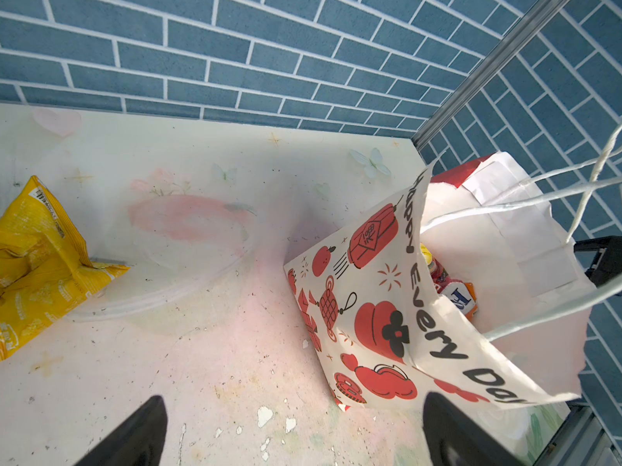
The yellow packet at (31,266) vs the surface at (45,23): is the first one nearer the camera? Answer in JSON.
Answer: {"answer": true}
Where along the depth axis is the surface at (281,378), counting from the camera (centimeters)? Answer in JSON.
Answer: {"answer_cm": 33.0}
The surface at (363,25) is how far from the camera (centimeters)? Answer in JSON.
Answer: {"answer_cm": 48.1}
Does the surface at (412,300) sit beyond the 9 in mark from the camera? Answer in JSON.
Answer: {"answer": false}
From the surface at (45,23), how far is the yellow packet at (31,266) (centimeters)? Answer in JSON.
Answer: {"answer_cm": 27.5}
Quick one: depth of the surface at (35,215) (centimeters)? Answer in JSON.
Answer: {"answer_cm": 22.3}
